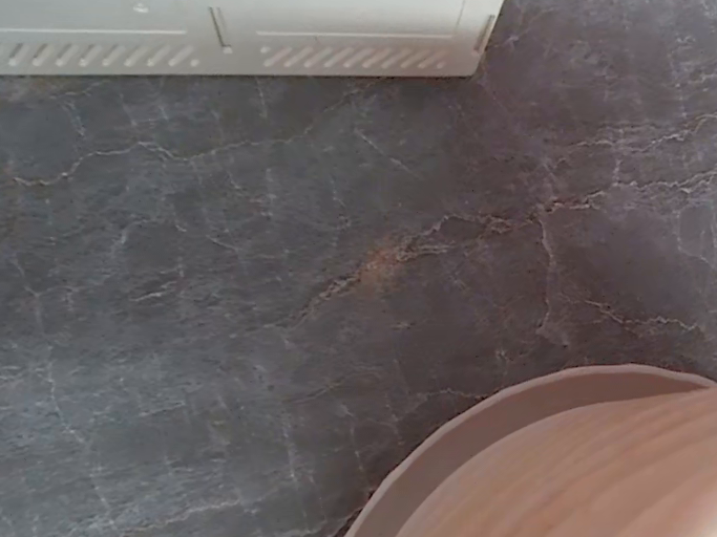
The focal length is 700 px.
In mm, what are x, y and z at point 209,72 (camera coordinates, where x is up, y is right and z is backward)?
(58, -45, -261)

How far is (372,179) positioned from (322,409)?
77 mm

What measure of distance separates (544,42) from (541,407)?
0.421ft

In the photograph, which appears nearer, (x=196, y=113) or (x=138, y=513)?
(x=138, y=513)

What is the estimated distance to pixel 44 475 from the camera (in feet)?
0.784

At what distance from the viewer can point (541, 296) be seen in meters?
0.252

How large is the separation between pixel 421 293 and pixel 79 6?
0.404 feet

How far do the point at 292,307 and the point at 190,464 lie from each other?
57 mm

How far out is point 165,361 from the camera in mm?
246

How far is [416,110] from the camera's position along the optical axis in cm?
26.3

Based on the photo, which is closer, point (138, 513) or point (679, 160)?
point (138, 513)

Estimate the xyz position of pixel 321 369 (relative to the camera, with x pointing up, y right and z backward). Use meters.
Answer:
(-0.033, -0.010, -0.246)

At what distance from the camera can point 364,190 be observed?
0.844ft

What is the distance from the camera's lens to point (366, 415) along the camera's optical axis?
0.244m

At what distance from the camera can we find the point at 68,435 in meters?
0.241

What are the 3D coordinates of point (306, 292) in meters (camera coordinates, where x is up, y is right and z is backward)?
(-0.009, -0.015, -0.251)

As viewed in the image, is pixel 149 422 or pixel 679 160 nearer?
pixel 149 422

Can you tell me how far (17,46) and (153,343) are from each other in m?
0.088

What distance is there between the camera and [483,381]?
0.247m

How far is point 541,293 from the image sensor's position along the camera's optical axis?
253 mm

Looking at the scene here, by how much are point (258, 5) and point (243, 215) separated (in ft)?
0.207
